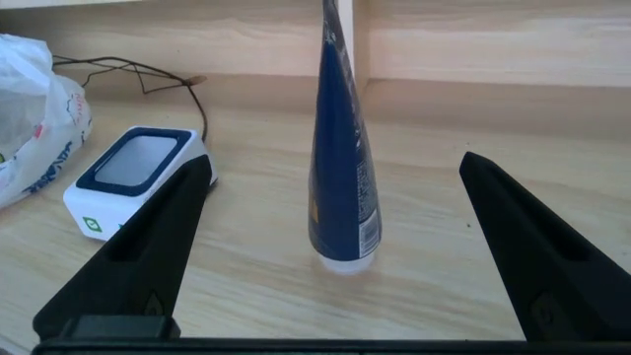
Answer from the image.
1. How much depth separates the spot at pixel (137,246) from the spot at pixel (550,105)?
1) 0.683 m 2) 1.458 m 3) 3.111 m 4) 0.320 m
4) 0.320 m
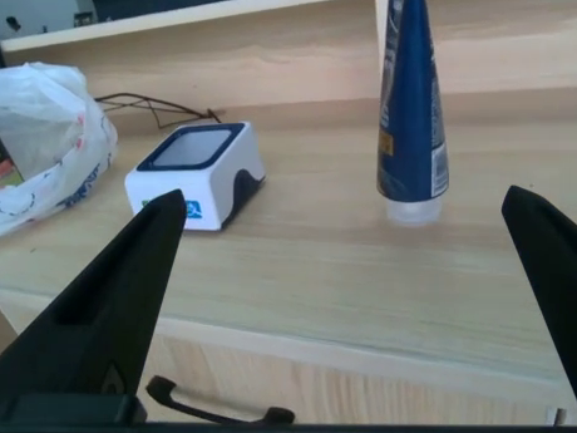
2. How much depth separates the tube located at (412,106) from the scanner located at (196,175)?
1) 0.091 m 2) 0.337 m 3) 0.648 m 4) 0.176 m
1) 0.091 m
